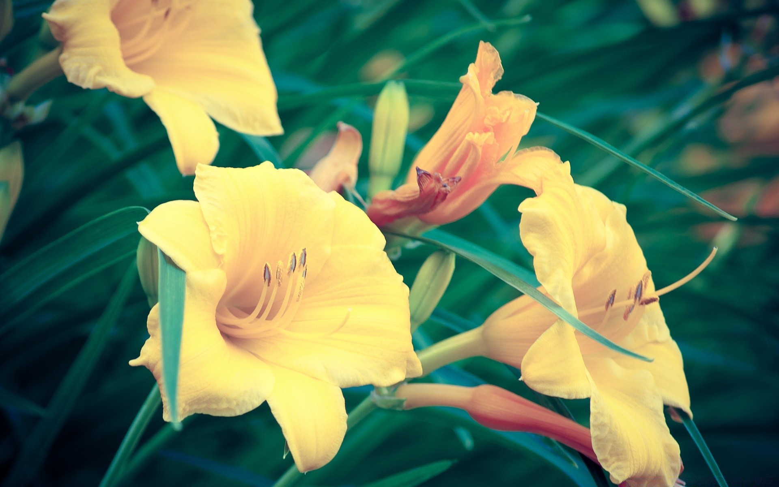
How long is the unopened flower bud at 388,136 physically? 3.3 cm
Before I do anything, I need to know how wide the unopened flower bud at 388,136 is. 1.0 cm
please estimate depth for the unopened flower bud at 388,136 21.3 cm
